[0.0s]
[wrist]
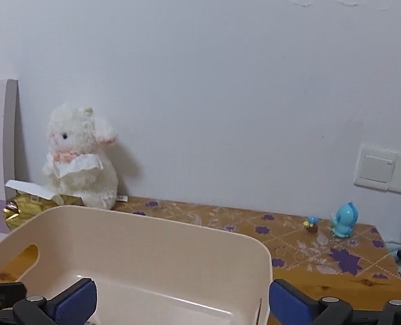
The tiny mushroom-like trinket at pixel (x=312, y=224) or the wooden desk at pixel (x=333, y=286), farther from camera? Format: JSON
{"estimate": "tiny mushroom-like trinket"}

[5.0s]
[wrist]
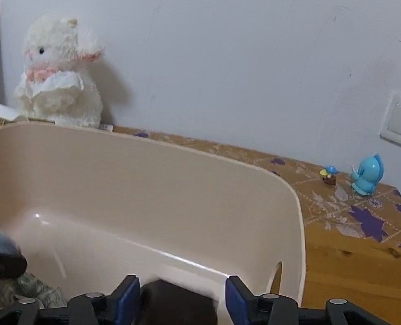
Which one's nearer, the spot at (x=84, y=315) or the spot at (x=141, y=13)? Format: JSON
{"estimate": "spot at (x=84, y=315)"}

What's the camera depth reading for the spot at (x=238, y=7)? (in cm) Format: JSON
{"estimate_cm": 44.1}

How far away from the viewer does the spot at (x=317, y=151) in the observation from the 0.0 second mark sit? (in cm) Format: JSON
{"estimate_cm": 57.8}

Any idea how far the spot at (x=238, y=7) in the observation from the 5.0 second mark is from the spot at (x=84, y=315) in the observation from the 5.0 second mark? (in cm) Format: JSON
{"estimate_cm": 47.7}

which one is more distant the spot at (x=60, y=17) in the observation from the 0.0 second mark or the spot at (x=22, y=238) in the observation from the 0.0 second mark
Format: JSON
{"estimate": "spot at (x=60, y=17) in the observation from the 0.0 second mark"}

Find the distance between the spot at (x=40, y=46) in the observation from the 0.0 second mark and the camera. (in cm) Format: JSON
{"estimate_cm": 58.9}

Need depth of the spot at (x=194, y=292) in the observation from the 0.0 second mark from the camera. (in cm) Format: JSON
{"estimate_cm": 36.4}

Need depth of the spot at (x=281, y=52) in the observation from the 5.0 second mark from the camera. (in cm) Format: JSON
{"estimate_cm": 46.1}

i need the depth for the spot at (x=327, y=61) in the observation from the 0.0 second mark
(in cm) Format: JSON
{"estimate_cm": 52.2}

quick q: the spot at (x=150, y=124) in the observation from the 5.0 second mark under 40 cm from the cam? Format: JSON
{"estimate": false}

